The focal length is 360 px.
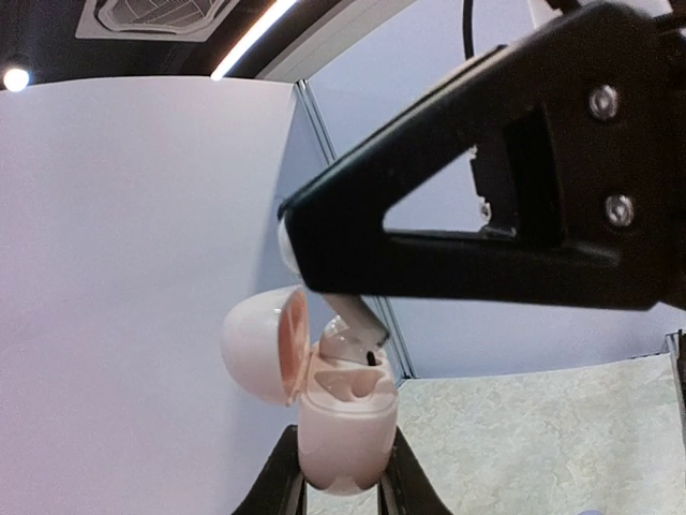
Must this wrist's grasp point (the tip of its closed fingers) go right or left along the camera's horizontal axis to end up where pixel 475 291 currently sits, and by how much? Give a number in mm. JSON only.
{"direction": "right", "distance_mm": 23}

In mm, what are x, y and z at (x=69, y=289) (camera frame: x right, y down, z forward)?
(-457, 62, 498)

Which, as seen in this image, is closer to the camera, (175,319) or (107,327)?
(107,327)

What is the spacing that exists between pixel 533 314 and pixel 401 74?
66.7 cm

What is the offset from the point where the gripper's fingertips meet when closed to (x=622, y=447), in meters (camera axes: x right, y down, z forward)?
(0.435, 0.249, 0.297)

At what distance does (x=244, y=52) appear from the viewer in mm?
2353

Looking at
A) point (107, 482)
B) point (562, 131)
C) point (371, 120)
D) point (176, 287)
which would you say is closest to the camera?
point (562, 131)

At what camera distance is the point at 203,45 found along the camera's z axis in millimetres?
2465

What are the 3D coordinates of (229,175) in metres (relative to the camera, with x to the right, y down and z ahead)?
(-0.249, -0.173, 0.791)

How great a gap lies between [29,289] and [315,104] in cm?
88.5

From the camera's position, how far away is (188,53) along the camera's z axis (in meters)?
2.50

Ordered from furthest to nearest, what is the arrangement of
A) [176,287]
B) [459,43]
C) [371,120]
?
[371,120] → [459,43] → [176,287]

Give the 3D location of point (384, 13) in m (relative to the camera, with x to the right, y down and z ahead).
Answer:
(0.320, -1.720, 2.240)

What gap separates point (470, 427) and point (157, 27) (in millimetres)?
2558

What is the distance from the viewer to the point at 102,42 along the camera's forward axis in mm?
1789

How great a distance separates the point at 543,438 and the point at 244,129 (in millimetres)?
929

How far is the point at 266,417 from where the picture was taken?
2.324 feet

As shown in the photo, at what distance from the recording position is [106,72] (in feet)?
7.12

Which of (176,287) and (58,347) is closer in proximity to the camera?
(58,347)

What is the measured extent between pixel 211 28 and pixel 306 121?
1765 mm

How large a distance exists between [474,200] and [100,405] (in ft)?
2.84

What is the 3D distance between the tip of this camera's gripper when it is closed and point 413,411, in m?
0.81

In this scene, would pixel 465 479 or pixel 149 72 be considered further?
pixel 149 72

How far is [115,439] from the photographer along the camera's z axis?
0.48 meters

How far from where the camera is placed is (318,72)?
3.257 feet

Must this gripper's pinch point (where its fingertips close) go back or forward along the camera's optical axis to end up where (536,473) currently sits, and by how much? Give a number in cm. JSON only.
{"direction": "forward", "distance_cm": 35.0}

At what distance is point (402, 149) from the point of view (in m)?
0.05
